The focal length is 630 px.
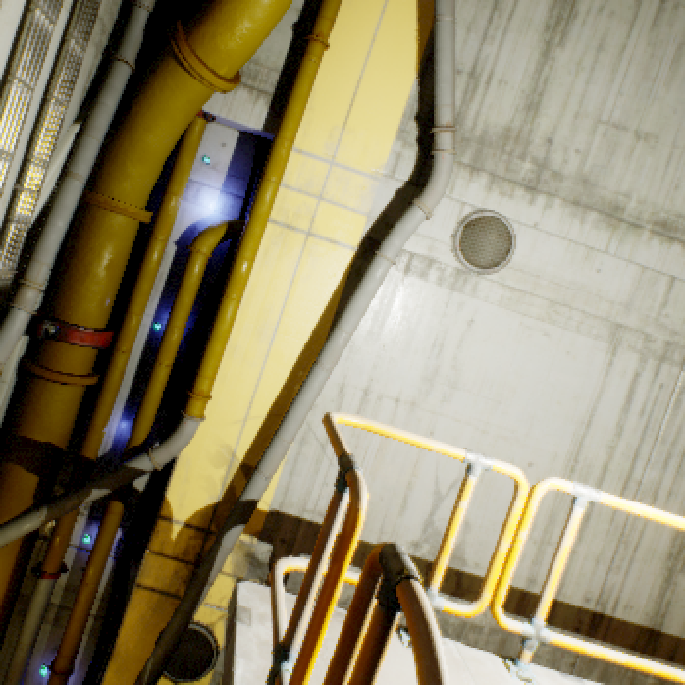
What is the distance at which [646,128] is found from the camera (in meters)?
8.32

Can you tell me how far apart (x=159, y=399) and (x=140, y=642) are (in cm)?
318

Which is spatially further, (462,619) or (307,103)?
(462,619)

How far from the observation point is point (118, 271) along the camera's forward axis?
7.55 meters

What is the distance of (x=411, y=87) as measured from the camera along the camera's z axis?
780 cm

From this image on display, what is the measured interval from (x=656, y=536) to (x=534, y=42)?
6.77m

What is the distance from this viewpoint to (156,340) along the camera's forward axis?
8.23 meters

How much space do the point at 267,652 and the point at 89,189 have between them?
5727 mm

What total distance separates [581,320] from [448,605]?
5.22 metres

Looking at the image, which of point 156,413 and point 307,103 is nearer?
point 307,103

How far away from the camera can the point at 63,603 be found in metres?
8.56

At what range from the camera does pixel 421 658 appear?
169cm

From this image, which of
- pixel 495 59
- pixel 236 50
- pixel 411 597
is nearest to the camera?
pixel 411 597

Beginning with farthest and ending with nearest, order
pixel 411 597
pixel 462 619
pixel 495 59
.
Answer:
pixel 462 619 > pixel 495 59 > pixel 411 597

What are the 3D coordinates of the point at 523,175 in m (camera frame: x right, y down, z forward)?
(2.30, -2.18, 8.17)

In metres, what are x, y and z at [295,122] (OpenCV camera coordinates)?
(-0.57, -2.64, 7.28)

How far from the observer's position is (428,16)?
303 inches

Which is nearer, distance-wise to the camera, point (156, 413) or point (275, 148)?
point (275, 148)

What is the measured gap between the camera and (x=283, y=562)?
4.09 metres

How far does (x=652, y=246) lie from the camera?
856 centimetres

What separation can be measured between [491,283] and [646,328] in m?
2.20

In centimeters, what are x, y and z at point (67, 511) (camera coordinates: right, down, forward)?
(-335, 202, 756)

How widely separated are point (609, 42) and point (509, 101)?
4.96ft
